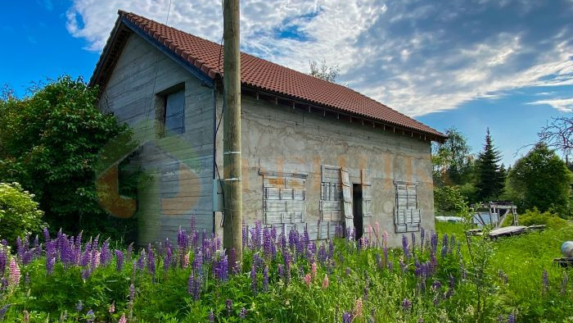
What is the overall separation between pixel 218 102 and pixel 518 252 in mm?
10082

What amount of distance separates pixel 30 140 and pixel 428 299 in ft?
42.3

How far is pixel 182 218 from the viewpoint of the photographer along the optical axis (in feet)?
34.0

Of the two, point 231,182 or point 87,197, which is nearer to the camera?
point 231,182

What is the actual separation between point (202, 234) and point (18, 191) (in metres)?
5.84

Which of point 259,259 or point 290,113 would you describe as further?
point 290,113

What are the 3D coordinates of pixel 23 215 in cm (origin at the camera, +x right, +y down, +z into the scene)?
(-645, 131, 883)

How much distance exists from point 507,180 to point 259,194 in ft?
143

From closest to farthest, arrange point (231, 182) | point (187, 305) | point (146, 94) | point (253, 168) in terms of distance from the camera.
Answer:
point (187, 305), point (231, 182), point (253, 168), point (146, 94)

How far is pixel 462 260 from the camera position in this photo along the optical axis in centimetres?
573

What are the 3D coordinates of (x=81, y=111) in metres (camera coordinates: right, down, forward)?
(-6.57, -1.60, 11.72)

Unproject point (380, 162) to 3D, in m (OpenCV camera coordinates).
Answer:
(3.47, 0.06, 14.33)

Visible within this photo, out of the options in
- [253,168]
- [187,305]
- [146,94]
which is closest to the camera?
[187,305]

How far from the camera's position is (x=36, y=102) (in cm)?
1211

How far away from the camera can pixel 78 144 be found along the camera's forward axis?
11.5 meters

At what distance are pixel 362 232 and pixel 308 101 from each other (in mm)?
5182

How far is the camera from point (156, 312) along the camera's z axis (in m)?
4.02

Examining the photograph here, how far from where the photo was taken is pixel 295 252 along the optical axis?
18.6 feet

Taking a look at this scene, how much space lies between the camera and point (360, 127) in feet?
44.9

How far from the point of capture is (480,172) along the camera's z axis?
46541 millimetres

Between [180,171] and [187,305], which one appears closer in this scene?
[187,305]

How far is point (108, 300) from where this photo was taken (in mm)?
4526

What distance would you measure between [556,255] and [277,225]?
26.5ft
